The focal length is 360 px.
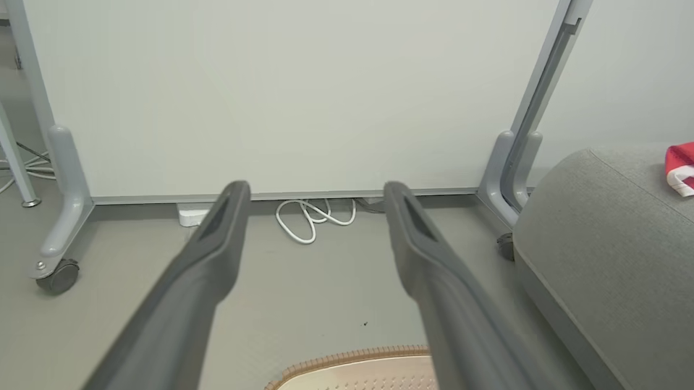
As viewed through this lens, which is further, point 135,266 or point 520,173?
point 520,173

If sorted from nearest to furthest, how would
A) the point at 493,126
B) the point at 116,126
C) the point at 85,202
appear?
the point at 116,126 < the point at 85,202 < the point at 493,126

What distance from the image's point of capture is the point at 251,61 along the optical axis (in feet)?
2.007

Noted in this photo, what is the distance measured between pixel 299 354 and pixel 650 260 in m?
0.501

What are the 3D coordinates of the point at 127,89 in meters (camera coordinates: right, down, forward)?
(-0.392, -0.188, 0.593)

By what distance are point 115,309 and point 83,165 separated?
0.289 m

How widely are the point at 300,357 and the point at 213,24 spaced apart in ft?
1.863

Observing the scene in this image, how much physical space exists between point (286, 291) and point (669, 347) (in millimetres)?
550

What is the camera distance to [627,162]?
1.722 feet

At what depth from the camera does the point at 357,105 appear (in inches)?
27.93

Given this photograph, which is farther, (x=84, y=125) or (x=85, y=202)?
(x=85, y=202)

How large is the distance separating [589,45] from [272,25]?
0.663m

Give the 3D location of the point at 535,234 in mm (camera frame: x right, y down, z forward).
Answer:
(328, 68, 633)

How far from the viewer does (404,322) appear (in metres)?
0.658

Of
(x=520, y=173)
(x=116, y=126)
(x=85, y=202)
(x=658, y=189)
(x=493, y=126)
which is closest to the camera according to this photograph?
(x=658, y=189)

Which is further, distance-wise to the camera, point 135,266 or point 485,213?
point 485,213

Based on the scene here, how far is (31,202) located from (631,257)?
1.137m

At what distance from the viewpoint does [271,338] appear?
1.960ft

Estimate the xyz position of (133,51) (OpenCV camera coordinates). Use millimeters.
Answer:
(-362, -243, 559)

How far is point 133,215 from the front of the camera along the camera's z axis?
781 millimetres

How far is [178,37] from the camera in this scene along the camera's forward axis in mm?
562

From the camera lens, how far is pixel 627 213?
0.481 metres

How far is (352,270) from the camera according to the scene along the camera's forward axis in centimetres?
74.2
